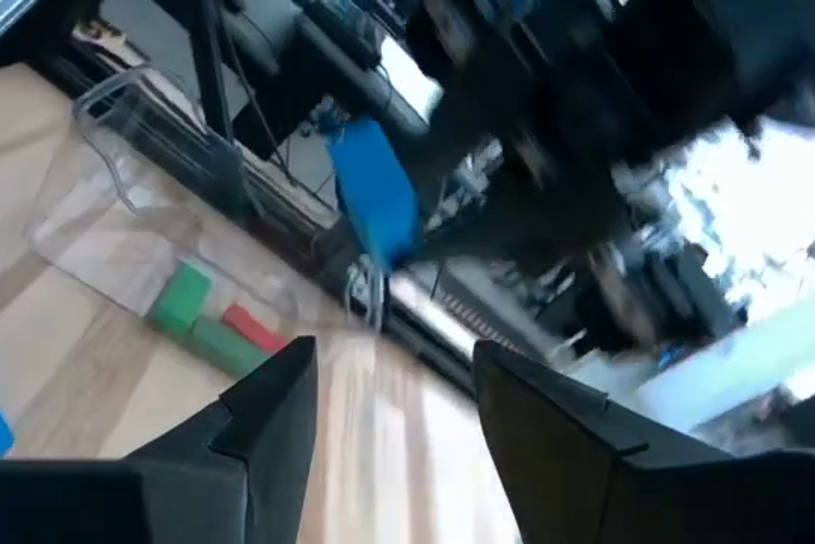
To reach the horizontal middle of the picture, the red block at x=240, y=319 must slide right.
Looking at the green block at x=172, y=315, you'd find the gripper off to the right in this shot.
